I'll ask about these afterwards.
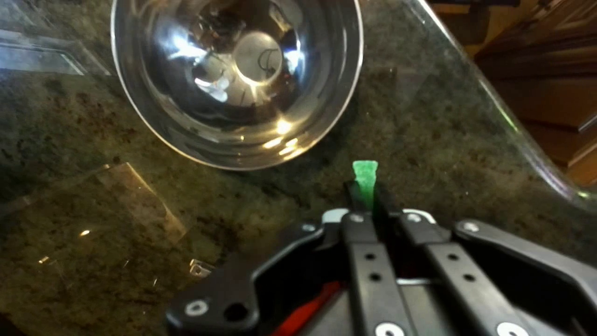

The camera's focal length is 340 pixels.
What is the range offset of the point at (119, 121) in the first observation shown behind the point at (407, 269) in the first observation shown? Around 13 centimeters, I think.
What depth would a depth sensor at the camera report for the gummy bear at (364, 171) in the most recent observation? The depth is 16 centimeters.
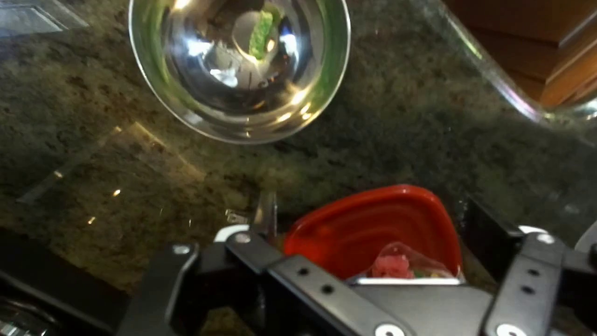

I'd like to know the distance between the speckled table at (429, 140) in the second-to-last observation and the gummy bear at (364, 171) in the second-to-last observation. Best guess: 9 centimeters.
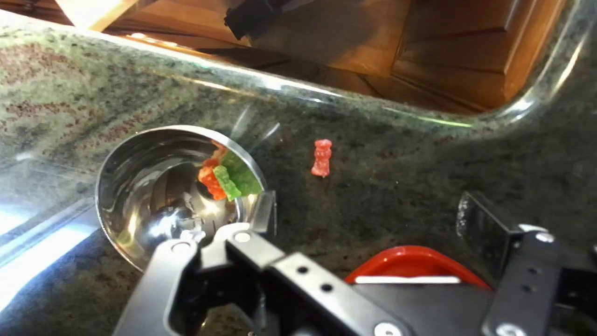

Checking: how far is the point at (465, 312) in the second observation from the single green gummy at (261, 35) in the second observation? Close to 21 centimeters.
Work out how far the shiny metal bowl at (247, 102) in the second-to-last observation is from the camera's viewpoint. Its depth is about 24 centimeters.
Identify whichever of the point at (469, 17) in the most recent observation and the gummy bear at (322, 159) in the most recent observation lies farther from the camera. The point at (469, 17) in the most recent observation is deeper.
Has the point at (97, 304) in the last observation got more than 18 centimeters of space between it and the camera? yes
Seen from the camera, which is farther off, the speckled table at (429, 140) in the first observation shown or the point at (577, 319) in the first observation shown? That's the speckled table at (429, 140) in the first observation shown.
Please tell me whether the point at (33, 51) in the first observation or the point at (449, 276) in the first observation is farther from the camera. That would be the point at (33, 51) in the first observation.
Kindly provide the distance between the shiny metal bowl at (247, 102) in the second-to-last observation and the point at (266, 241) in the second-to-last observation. Around 14 centimeters.
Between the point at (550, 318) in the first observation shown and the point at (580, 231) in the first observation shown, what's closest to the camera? Should be the point at (550, 318) in the first observation shown.
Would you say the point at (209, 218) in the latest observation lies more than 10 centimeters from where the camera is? yes
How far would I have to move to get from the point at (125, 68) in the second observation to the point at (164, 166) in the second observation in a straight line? It comes to 8 centimeters.
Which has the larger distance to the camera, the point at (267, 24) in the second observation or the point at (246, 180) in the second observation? The point at (246, 180) in the second observation is more distant.
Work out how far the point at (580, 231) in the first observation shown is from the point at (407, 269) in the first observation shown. Straight line: 20 centimeters.
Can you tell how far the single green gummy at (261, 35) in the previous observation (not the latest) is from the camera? Roughly 23 centimeters.
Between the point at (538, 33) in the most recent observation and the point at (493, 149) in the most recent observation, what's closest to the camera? The point at (493, 149) in the most recent observation is closest.
